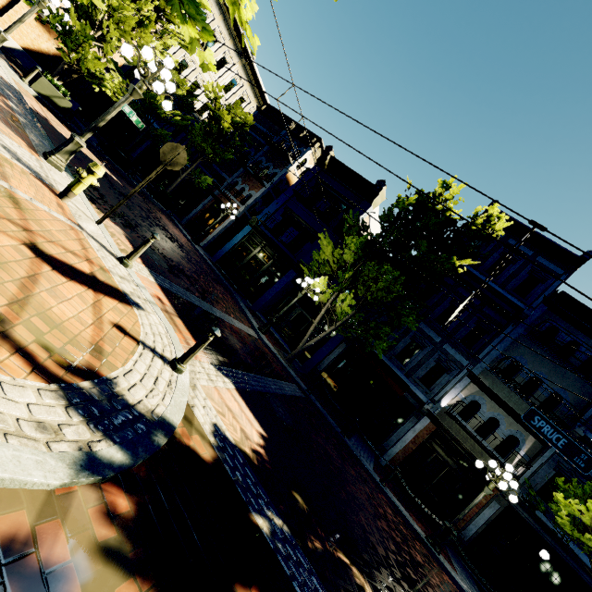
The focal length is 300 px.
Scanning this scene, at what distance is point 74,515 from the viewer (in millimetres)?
1949

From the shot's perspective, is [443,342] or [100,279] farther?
[443,342]

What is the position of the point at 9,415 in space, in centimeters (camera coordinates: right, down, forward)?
(-196, 82, 203)

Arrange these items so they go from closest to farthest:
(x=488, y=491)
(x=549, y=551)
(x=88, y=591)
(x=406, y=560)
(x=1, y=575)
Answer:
(x=1, y=575) → (x=88, y=591) → (x=406, y=560) → (x=488, y=491) → (x=549, y=551)

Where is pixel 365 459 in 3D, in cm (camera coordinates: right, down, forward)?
(270, 631, 1144)

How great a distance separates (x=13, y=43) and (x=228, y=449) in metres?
24.0

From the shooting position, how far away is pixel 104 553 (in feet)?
6.32

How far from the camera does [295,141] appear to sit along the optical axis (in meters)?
22.9

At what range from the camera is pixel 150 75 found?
271 inches

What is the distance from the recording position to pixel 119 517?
2184mm

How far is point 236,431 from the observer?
4.73 meters

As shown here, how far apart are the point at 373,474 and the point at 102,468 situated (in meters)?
10.2

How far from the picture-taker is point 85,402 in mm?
2664

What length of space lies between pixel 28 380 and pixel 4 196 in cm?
323

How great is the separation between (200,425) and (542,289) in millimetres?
17893

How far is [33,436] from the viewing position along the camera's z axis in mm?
2066

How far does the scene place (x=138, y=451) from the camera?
272cm

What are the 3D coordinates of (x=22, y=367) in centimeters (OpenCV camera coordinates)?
(-225, 59, 243)

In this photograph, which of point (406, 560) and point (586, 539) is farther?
point (586, 539)

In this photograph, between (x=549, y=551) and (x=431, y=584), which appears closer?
(x=431, y=584)

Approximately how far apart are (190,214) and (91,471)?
76.3 feet

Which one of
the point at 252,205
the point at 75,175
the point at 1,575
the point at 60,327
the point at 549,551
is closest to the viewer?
the point at 1,575

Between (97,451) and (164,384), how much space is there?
1581 millimetres
